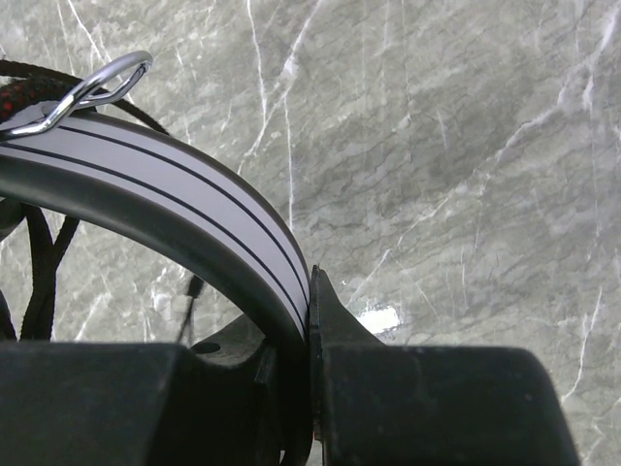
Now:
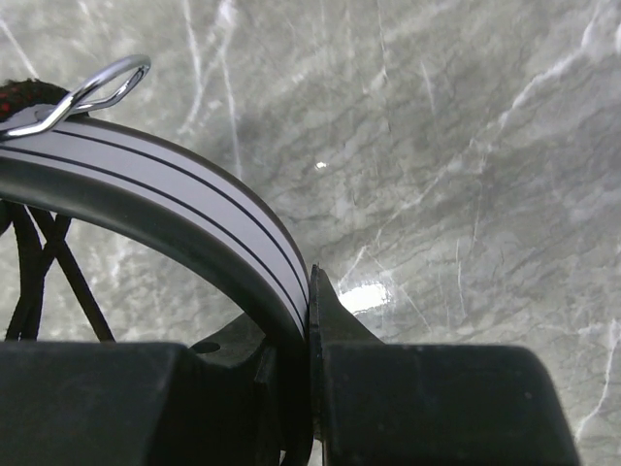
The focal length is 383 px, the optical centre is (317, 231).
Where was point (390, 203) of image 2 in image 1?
[410, 216]
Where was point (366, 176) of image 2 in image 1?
[392, 194]
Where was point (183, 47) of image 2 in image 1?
[255, 91]
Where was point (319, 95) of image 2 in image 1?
[358, 131]
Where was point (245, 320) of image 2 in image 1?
on the gripper
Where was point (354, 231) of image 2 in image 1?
[381, 237]
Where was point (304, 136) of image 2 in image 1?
[344, 161]
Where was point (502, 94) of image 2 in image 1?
[498, 136]
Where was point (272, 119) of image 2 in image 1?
[320, 148]
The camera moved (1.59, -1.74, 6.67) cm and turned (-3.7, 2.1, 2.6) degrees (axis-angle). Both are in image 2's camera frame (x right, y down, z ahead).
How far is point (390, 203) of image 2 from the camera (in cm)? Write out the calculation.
Same point in image 1: (410, 216)
Lens distortion: small
Corrected for the turn = (410, 216) rotated by (3.7, -2.1, -2.6) degrees = (394, 187)
Disparity in y = 187 − 203 = -16 px
Pixels from centre = 187 − 231 = -44 px
Depth = (focal length × move down − pixels from centre × move ahead) ÷ disparity = (383 × (-1.74) − (-44) × 6.67) ÷ (-16) = (-666.42 − (-293.48)) ÷ (-16) = -372.94 ÷ (-16) = 23.3 cm
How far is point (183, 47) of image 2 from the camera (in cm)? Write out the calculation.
Same point in image 1: (255, 91)
Lens distortion: small
Corrected for the turn = (255, 91) rotated by (3.7, -2.1, -2.6) degrees = (232, 65)
Disparity in x = 232 − 183 = 49 px
Pixels from centre = 232 − 317 = -85 px
Depth = (focal length × move right − pixels from centre × move ahead) ÷ disparity = (383 × 1.59 − (-85) × 6.67) ÷ 49 = (608.97 − (-566.95)) ÷ 49 = 1175.92 ÷ 49 = 24.0 cm
